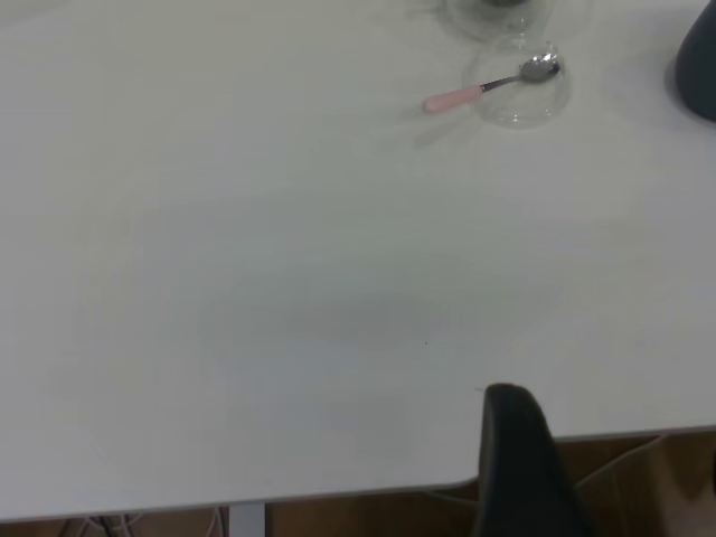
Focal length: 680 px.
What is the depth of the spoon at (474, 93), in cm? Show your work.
Physical span ≈ 12.3 cm
Edges: (428, 112), (558, 61)
Span in pixels = √((558 - 428)² + (112 - 61)²) = 140 px
Distance from the camera = focal length × physical span / span in pixels = 680 × 12.3 / 140 = 59.7 cm
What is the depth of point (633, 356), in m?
0.475
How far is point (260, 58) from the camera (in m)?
0.598
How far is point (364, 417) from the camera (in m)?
0.457
